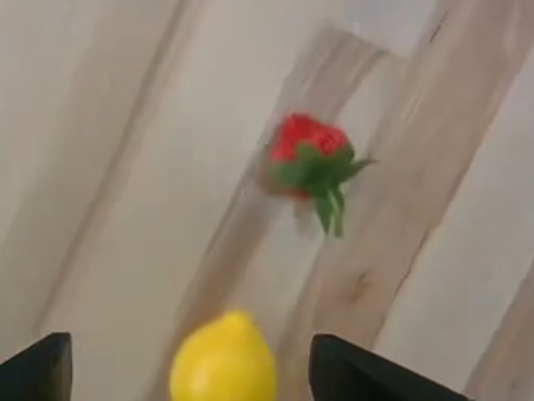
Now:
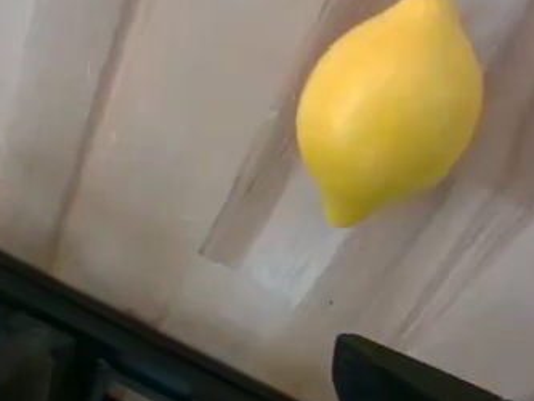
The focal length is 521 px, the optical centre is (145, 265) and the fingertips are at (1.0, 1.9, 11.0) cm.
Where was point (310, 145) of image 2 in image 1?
out of view
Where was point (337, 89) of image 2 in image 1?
[193, 367]
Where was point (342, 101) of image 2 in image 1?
[196, 375]
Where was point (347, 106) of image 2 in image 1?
[199, 379]
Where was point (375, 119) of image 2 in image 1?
[217, 385]
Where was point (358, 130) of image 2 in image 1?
[208, 393]
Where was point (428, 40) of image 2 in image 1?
[240, 340]
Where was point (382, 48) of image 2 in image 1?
[216, 344]
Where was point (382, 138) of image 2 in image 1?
[223, 397]
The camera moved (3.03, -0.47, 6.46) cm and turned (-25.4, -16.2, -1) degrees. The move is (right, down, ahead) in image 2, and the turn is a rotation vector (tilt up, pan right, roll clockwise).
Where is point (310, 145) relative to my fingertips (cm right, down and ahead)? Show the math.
Match in image 1: out of view, so can't triangulate
Depth ≈ 15.6 cm
Right of the camera = (x − centre x) × depth / focal length = (310 − 145) × 15.6 / 521 = 4.9 cm
Down from the camera = (y − centre y) × depth / focal length = (145 − 265) × 15.6 / 521 = -3.6 cm
From the fingertips = (right, down, depth) − fingertips = (4.9, -3.6, 15.6) − (1.0, 1.9, 11.0) = (3.9, -5.5, 4.6) cm
Between the fingers? no
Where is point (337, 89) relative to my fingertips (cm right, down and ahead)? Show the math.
Match in image 1: (193, 367)
Lens distortion: small
With the camera's turn undone = (193, 367) rotated by (25.4, 16.2, 1) degrees = (354, 132)
Shift in y = 132 − 89 = 43 px
Pixels from centre = 132 − 265 = -133 px
Depth = (focal length × move down − pixels from centre × move ahead) / shift = (521 × (-0.47) − (-133) × 6.46) / 43 = (-244.87 − (-859.18)) / 43 = 614.31 / 43 = 14.3 cm
Right of the camera = (x − centre x) × depth / focal length = (337 − 145) × 14.3 / 521 = 5.3 cm
Down from the camera = (y − centre y) × depth / focal length = (89 − 265) × 14.3 / 521 = -4.8 cm
From the fingertips = (right, down, depth) − fingertips = (5.3, -4.8, 14.3) − (1.0, 1.9, 11.0) = (4.3, -6.7, 3.3) cm
Between the fingers? no
